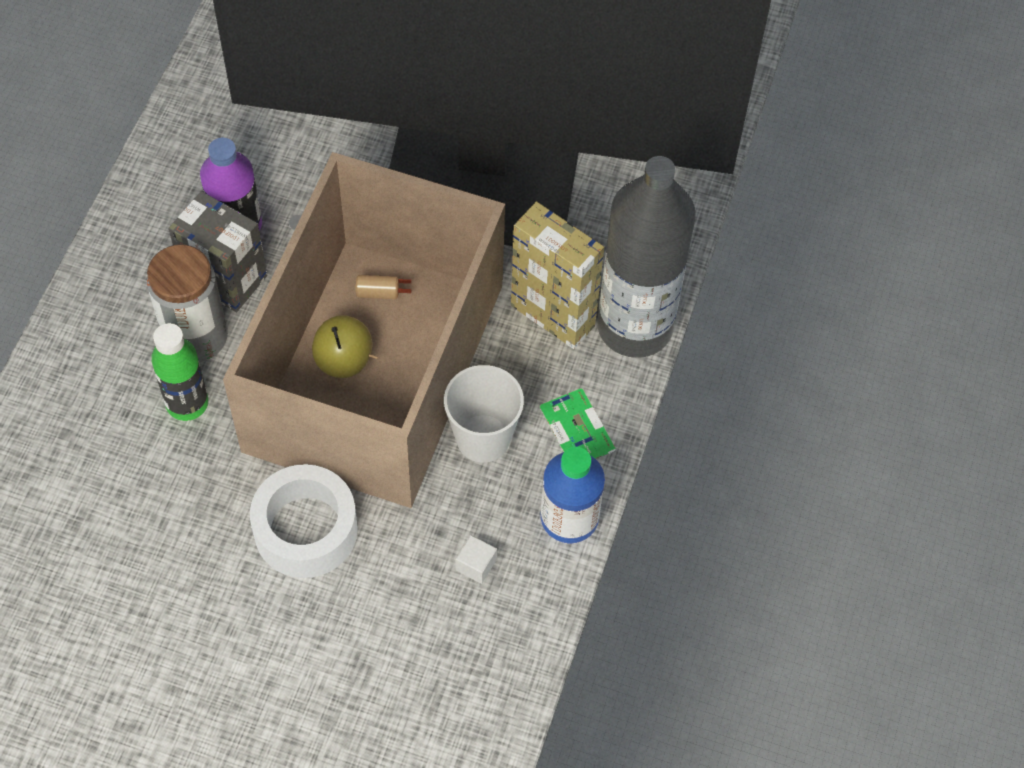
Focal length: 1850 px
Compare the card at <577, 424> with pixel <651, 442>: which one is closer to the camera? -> card at <577, 424>
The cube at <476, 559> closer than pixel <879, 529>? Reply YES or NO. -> YES
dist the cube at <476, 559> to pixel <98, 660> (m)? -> 0.41
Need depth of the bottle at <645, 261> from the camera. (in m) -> 1.92
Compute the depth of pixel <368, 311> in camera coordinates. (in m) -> 2.12
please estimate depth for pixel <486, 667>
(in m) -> 1.92
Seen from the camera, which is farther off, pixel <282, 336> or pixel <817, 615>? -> pixel <817, 615>
